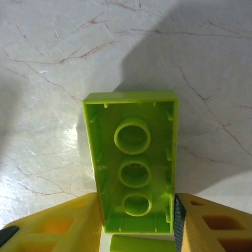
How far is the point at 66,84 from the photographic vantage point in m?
0.08

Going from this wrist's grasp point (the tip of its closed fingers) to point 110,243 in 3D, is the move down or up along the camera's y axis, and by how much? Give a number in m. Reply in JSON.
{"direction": "down", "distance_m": 0.029}

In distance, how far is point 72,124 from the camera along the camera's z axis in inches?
3.48

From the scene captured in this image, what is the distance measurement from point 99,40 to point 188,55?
1.27 inches

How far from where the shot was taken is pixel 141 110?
0.08 metres

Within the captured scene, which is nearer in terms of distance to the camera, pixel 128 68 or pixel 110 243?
pixel 128 68

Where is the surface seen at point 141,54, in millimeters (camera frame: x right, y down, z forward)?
(6, -26, 74)

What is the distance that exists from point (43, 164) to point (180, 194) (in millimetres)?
64

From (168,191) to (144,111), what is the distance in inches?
1.37

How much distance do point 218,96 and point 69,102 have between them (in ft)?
0.19

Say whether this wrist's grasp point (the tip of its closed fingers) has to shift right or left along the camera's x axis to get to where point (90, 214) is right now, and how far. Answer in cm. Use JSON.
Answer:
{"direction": "left", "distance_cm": 1.8}

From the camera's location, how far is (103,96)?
0.07m

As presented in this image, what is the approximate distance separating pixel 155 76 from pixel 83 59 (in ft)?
0.09

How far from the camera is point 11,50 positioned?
0.255 feet

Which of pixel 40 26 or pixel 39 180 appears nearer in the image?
pixel 40 26

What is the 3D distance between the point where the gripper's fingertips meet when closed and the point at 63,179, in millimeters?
38

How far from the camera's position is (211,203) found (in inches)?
3.03

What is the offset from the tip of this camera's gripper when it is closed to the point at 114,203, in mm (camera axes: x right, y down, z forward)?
(-11, 0, 2)

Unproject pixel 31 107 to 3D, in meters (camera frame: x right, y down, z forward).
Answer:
(-0.039, -0.008, 0.087)

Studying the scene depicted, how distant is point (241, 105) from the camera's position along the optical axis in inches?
3.08

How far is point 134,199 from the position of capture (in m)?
0.09

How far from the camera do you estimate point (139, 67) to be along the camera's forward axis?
76mm

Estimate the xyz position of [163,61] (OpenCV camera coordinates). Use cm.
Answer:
(1.4, -2.3, 7.4)

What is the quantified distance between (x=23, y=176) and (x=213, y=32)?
0.10 metres

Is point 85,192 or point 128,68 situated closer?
point 128,68
